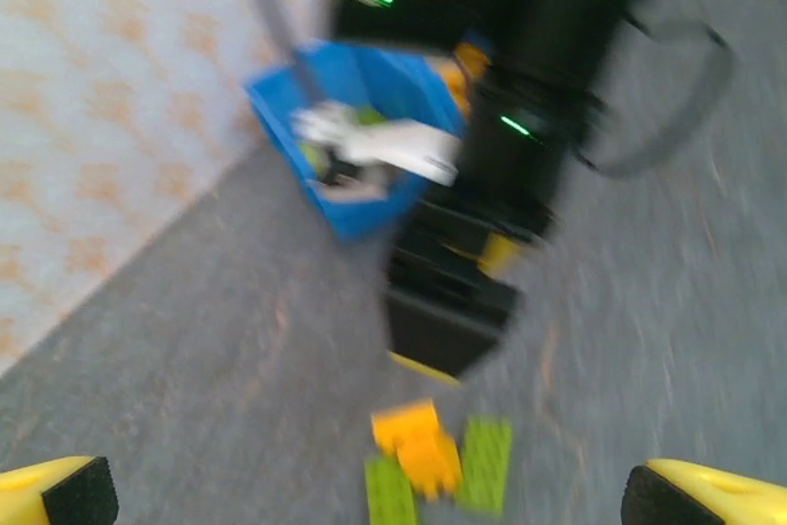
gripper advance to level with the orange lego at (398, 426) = 23.4cm
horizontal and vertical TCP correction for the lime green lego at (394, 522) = right 1.7cm, down 22.9cm
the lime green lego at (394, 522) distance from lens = 35.7cm
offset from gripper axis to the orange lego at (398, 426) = right 2.1cm, down 18.9cm
